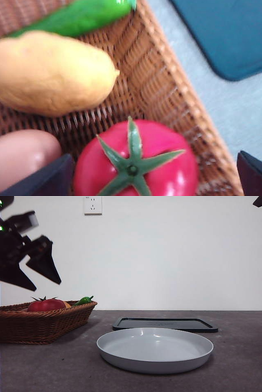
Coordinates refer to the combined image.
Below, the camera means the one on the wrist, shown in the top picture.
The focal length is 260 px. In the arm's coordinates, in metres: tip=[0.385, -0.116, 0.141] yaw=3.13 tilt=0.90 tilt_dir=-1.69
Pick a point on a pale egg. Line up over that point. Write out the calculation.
Pale egg: pixel (13, 159)
Going straight down, the gripper lands at: (150, 176)
Gap right in the image ~ -0.089 m
Gap up in the image ~ 0.016 m
Image right, in the arm's axes = (cos(yaw), sin(yaw)) = (cos(3.13), sin(3.13)) = (-1.000, 0.012)
Image up, in the arm's axes = (-sin(yaw), cos(yaw)) = (-0.012, -1.000)
Move = gap right * image right + gap up * image up = -0.089 * (-1.000, 0.012) + 0.016 * (-0.012, -1.000) = (0.089, -0.017) m
New position = tip + move = (0.385, -0.116) + (0.089, -0.017) = (0.474, -0.133) m
Length of the move = sqrt(0.089**2 + (-0.017)**2) = 0.091 m
Lined up to begin with (within 0.02 m)? 0.091 >= 0.02, so no
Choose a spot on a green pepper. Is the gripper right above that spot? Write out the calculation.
Green pepper: pixel (81, 14)
Going straight down, the gripper lands at: (150, 176)
Gap right in the image ~ -0.060 m
Gap up in the image ~ 0.139 m
Image right, in the arm's axes = (cos(yaw), sin(yaw)) = (cos(3.13), sin(3.13)) = (-1.000, 0.012)
Image up, in the arm's axes = (-sin(yaw), cos(yaw)) = (-0.012, -1.000)
Move = gap right * image right + gap up * image up = -0.060 * (-1.000, 0.012) + 0.139 * (-0.012, -1.000) = (0.058, -0.140) m
New position = tip + move = (0.385, -0.116) + (0.058, -0.140) = (0.443, -0.256) m
Length of the move = sqrt(0.058**2 + (-0.140)**2) = 0.152 m
Lined up (within 0.02 m)? 0.152 >= 0.02, so no
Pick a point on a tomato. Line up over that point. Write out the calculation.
Tomato: pixel (136, 177)
Going straight down, the gripper lands at: (150, 176)
Gap right in the image ~ -0.009 m
Gap up in the image ~ 0.000 m
Image right, in the arm's axes = (cos(yaw), sin(yaw)) = (cos(3.13), sin(3.13)) = (-1.000, 0.012)
Image up, in the arm's axes = (-sin(yaw), cos(yaw)) = (-0.012, -1.000)
Move = gap right * image right + gap up * image up = -0.009 * (-1.000, 0.012) + 0.000 * (-0.012, -1.000) = (0.009, 0.000) m
New position = tip + move = (0.385, -0.116) + (0.009, 0.000) = (0.394, -0.116) m
Length of the move = sqrt(0.009**2 + 0.000**2) = 0.009 m
Lined up to begin with (within 0.02 m)? 0.009 < 0.02, so yes
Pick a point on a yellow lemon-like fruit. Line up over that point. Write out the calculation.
Yellow lemon-like fruit: pixel (50, 72)
Going straight down, the gripper lands at: (150, 176)
Gap right in the image ~ -0.071 m
Gap up in the image ~ 0.071 m
Image right, in the arm's axes = (cos(yaw), sin(yaw)) = (cos(3.13), sin(3.13)) = (-1.000, 0.012)
Image up, in the arm's axes = (-sin(yaw), cos(yaw)) = (-0.012, -1.000)
Move = gap right * image right + gap up * image up = -0.071 * (-1.000, 0.012) + 0.071 * (-0.012, -1.000) = (0.070, -0.072) m
New position = tip + move = (0.385, -0.116) + (0.070, -0.072) = (0.455, -0.188) m
Length of the move = sqrt(0.070**2 + (-0.072)**2) = 0.100 m
Lined up to begin with (within 0.02 m)? 0.100 >= 0.02, so no
